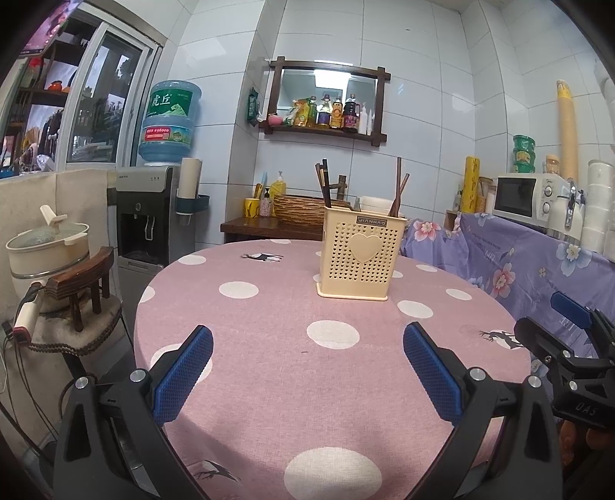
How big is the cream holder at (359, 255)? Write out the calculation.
True span ≈ 13.3 cm
Opposite edges: (321, 251), (396, 259)
Span in pixels = √((396 - 321)² + (259 - 251)²) = 75 px
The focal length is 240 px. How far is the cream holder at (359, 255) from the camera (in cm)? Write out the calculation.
Distance = focal length × true span / span in pixels = 240 × 13.3 / 75 = 42.6 cm
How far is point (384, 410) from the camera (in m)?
0.178
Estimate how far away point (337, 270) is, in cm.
40.0
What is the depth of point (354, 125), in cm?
116.4
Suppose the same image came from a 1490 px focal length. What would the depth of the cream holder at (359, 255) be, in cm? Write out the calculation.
Distance = focal length × true span / span in pixels = 1490 × 13.3 / 75 = 264.2 cm
